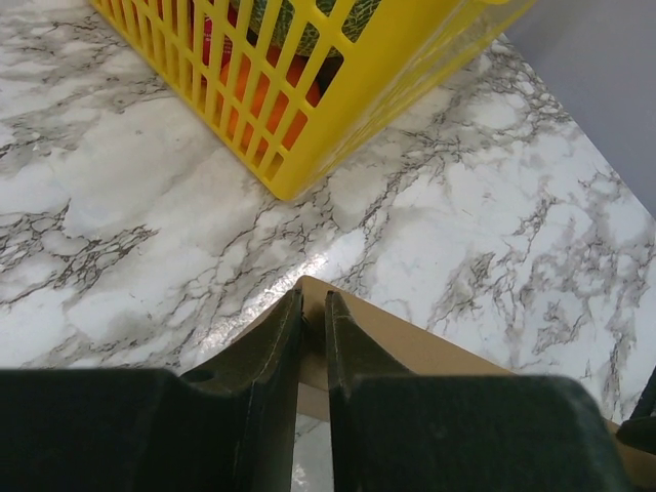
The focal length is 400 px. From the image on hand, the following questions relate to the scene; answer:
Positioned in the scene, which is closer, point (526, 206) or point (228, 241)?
point (228, 241)

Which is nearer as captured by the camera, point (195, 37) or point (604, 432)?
point (604, 432)

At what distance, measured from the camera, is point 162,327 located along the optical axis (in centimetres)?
25.8

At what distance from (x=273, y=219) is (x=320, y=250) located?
45mm

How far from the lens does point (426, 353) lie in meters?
0.164

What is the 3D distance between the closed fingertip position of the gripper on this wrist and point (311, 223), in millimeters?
185

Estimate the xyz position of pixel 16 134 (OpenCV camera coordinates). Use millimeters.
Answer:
(-211, -78, 267)

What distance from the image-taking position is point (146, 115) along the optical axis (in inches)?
12.13

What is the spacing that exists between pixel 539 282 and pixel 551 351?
7.0cm

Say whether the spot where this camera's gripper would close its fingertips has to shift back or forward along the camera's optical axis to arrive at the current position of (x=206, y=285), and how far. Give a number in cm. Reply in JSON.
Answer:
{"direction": "forward", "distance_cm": 13.0}

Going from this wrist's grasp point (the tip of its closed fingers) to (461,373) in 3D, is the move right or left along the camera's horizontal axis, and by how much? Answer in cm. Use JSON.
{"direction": "right", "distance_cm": 6.1}

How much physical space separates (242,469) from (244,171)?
283 millimetres

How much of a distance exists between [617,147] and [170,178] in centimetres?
60.2

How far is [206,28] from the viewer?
0.237 meters

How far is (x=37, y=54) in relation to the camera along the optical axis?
29.2 cm

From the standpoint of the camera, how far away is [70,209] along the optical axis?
10.34 inches

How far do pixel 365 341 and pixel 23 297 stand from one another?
0.236m

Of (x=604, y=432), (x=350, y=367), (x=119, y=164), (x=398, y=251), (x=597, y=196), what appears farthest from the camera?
(x=597, y=196)

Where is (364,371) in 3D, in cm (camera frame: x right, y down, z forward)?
(0.6, 2.3, 7.7)

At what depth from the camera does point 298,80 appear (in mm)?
218

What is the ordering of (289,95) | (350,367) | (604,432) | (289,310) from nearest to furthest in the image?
(604,432), (350,367), (289,310), (289,95)

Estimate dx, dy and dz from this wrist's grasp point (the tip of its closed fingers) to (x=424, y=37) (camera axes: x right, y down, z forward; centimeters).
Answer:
(4.3, -10.1, 0.4)

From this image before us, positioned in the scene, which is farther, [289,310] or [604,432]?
[289,310]

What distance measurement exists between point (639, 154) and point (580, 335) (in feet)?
1.059

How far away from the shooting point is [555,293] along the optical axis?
1.350 feet

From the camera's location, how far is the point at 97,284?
25.3cm

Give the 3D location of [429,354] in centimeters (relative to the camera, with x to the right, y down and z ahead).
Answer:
(4.1, 4.2, 16.5)
